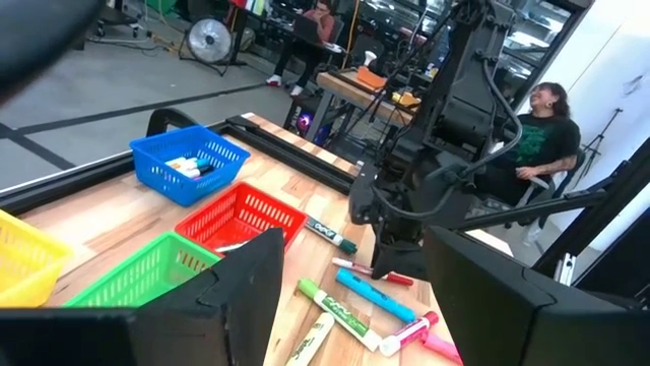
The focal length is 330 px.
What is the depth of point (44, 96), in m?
2.164
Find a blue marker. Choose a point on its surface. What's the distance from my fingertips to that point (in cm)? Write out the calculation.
Where the fingertips would meet: pixel (357, 243), depth ~ 11.0 cm
Blue marker: pixel (360, 286), depth ~ 45.2 cm
Forward = object depth - fingertip depth = 45.2 - 11.0 = 34.2 cm
Right of the fingertips ~ 3.5 cm
Down from the fingertips ~ 11.8 cm
Total distance = sqrt(forward**2 + right**2 + down**2) = sqrt(34.2**2 + 3.5**2 + 11.8**2) = 36.3 cm
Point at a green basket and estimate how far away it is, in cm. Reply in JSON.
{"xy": [170, 260], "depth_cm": 34.2}
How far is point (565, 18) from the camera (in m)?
3.684
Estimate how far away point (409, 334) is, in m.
0.410
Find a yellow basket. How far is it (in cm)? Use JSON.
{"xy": [35, 255], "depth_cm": 28.1}
